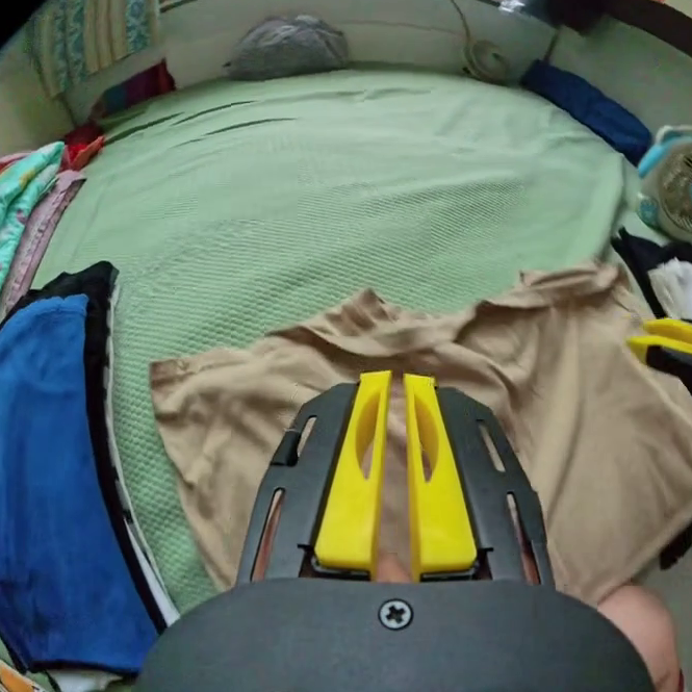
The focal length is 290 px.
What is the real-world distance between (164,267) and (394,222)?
27.5 cm

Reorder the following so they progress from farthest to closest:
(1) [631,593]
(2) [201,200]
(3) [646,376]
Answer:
(2) [201,200] > (3) [646,376] > (1) [631,593]

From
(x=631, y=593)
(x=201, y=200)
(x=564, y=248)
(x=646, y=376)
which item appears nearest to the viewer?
(x=631, y=593)

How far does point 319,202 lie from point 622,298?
16.52 inches

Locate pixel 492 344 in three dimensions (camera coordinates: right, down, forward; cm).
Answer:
(13.3, -0.4, 24.4)

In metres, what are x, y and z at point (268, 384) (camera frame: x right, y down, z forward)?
(-0.063, 0.030, 0.234)

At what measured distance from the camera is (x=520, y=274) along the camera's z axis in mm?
298

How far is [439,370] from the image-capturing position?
9.34 inches

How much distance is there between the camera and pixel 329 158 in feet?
1.38

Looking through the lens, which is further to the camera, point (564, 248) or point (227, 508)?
point (564, 248)

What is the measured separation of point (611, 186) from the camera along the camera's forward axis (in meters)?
0.42

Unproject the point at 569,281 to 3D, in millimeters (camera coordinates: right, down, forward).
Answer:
(255, -87, 273)

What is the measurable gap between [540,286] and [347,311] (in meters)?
0.21

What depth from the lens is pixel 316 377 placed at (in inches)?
9.42

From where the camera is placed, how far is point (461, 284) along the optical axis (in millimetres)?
292

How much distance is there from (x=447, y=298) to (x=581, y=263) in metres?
0.20

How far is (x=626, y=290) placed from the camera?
283mm

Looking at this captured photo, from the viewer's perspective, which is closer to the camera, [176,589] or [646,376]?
[176,589]

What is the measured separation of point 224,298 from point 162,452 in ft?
0.49

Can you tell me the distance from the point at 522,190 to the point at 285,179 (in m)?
0.37

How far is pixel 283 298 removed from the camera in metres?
0.28

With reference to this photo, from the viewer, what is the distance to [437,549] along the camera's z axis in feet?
0.18

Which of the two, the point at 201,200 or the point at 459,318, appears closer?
the point at 459,318
